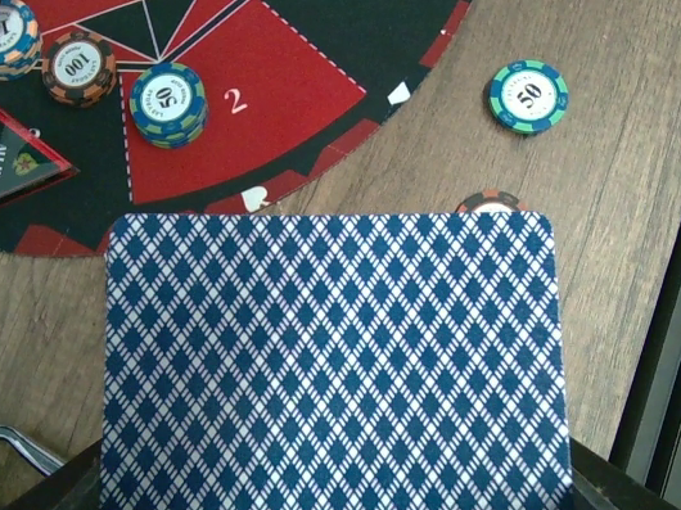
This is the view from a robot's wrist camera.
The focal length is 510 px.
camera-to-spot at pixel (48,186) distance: 27 cm.
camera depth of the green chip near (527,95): 26 cm.
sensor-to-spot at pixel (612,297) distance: 25 cm.
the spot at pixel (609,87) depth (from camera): 27 cm.
